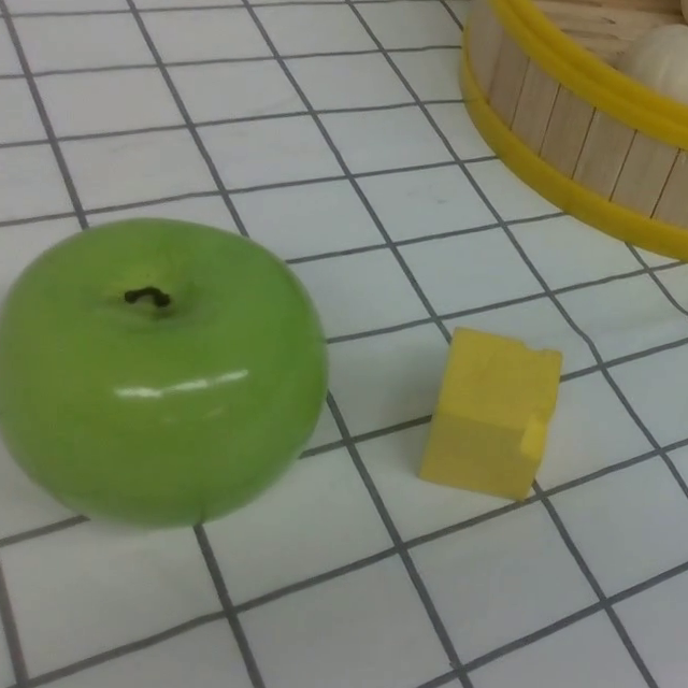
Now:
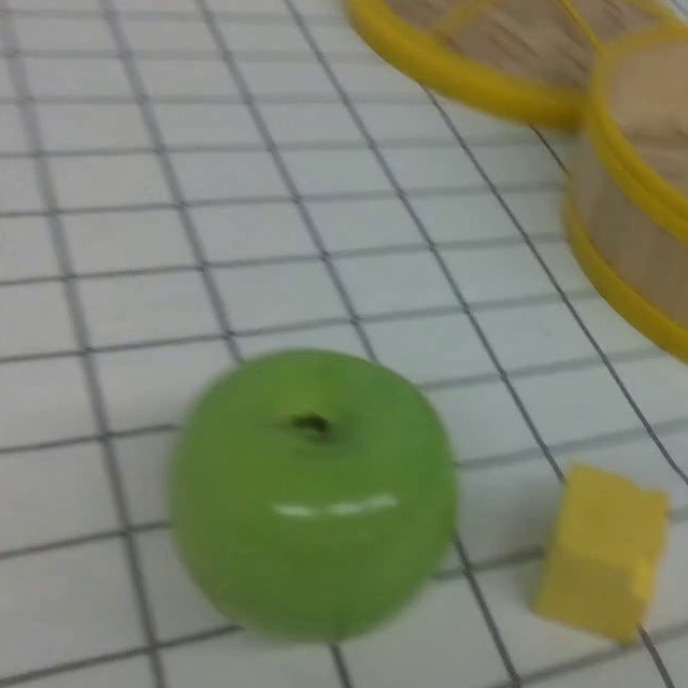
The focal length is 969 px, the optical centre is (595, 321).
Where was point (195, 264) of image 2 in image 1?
[44, 138]
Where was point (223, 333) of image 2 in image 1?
[74, 211]
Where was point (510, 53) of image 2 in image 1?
out of view
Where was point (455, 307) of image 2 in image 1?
[337, 176]
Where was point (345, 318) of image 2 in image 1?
[212, 190]
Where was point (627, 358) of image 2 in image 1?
[525, 221]
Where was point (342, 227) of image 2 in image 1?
[211, 94]
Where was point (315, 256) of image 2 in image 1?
[181, 126]
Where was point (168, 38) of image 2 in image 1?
out of view
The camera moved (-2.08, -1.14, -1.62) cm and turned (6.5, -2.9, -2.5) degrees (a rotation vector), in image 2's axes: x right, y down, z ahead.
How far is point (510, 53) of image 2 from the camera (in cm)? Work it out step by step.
Match in image 1: out of view, so can't triangulate
Estimated depth ≈ 54.6 cm
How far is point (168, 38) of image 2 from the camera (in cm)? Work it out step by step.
Match in image 1: out of view, so can't triangulate
Estimated depth ≈ 49.9 cm
